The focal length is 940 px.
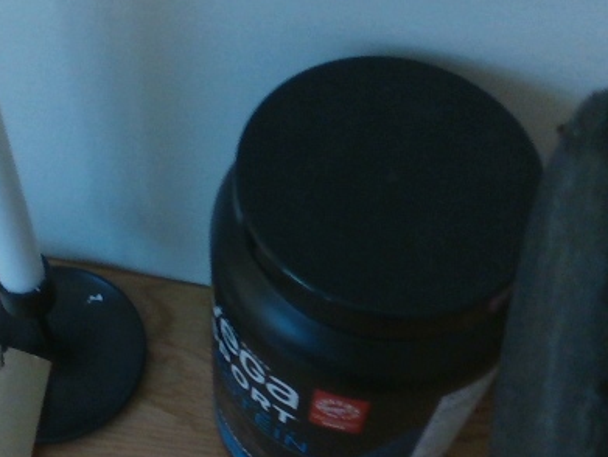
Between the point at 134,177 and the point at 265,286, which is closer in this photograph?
the point at 265,286

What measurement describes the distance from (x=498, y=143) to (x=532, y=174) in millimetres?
16

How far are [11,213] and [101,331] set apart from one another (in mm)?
157

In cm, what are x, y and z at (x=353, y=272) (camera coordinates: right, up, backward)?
(1.6, -1.4, -30.9)

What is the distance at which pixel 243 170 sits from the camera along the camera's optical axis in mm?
327

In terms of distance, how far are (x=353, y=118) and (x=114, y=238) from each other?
23.2cm

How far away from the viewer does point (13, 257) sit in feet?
1.339

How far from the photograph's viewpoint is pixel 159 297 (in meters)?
0.548

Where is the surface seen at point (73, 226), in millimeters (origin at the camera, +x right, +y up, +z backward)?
(-130, 1, -524)

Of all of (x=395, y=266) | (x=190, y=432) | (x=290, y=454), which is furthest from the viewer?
(x=190, y=432)

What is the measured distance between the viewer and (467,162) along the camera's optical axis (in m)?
0.336

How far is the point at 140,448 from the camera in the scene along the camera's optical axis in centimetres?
49.9

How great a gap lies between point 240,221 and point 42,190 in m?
0.206

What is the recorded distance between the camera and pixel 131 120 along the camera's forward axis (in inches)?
17.09

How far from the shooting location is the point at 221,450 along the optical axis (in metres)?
0.503

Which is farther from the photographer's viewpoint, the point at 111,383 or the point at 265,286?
the point at 111,383

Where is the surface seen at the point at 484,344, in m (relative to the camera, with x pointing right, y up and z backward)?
(0.062, -0.040, -0.331)

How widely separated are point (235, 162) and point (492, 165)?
90mm

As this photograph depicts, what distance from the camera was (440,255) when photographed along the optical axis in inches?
12.39

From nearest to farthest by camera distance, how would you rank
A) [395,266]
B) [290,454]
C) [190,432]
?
[395,266] → [290,454] → [190,432]

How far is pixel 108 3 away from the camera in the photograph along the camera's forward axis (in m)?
0.372

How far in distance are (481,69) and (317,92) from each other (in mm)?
71

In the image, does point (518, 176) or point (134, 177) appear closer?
point (518, 176)
